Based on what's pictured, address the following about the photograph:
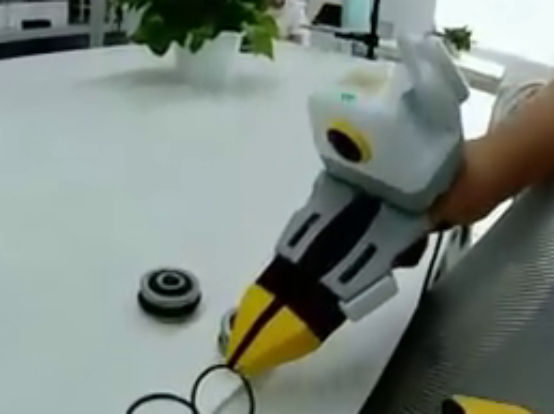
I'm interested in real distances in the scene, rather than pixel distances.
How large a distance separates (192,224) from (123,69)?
76.7 centimetres

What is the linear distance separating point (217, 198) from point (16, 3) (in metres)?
2.43

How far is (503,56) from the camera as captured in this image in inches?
190.67

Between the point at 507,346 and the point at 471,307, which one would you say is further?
the point at 471,307

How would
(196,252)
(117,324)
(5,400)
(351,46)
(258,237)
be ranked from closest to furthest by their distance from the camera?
1. (5,400)
2. (117,324)
3. (196,252)
4. (258,237)
5. (351,46)

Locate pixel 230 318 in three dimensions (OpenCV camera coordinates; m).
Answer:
(-0.028, 0.071, 0.281)

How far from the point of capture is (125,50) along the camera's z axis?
132.2cm

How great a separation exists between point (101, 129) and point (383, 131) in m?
0.52

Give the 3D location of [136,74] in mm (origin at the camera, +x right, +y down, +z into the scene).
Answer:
(-329, -319, 1014)

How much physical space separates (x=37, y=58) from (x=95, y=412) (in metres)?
1.17

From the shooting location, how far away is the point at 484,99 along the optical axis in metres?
1.51

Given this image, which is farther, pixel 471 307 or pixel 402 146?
pixel 471 307

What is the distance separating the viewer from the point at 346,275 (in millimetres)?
239

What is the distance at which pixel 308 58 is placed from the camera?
5.286 feet

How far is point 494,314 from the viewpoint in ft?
0.92

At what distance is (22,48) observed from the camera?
7.892 feet

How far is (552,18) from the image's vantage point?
440.3cm

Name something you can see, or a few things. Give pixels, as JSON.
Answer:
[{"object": "rings", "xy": [194, 412]}]
